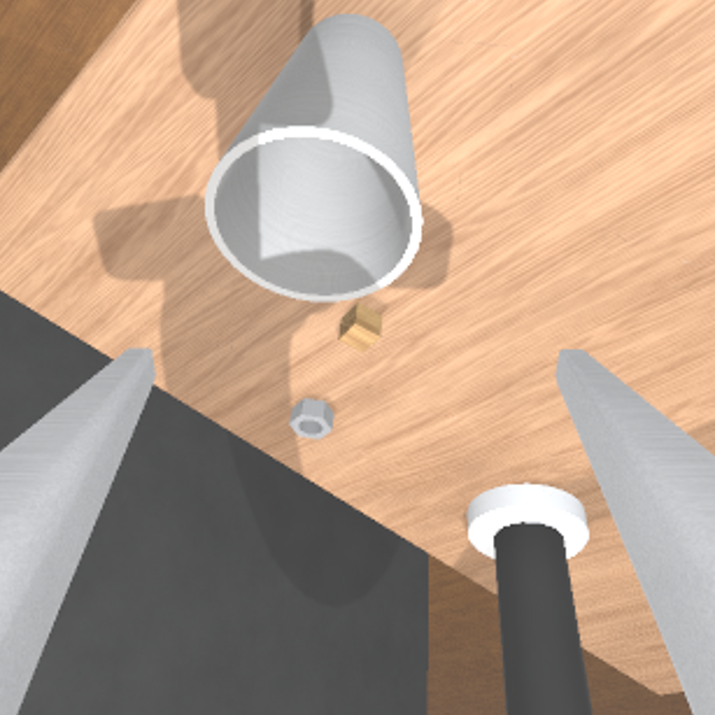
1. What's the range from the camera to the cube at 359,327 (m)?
0.37 metres.
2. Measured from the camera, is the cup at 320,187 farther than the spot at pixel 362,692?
no
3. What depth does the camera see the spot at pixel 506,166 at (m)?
Estimated at 0.30 metres.
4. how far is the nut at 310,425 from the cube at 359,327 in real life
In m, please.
roughly 0.12 metres
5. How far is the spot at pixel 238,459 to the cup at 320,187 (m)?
Straight line: 0.75 metres.
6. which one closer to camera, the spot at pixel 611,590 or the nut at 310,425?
That would be the nut at 310,425.
